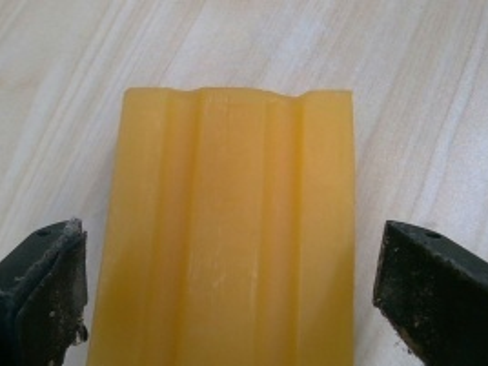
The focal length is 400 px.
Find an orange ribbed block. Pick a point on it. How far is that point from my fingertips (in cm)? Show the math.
Where the fingertips would meet: pixel (230, 244), depth: about 11.4 cm
Orange ribbed block: pixel (221, 341), depth: about 10.6 cm
Forward = object depth - fingertip depth = 10.6 - 11.4 = -0.8 cm
Right of the fingertips: about -0.3 cm
Down from the fingertips: about 2.6 cm
Distance = sqrt(forward^2 + right^2 + down^2) = sqrt((-0.8)^2 + (-0.3)^2 + 2.6^2) = 2.7 cm
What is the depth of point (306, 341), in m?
0.10
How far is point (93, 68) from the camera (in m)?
0.17
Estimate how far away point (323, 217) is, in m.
0.11
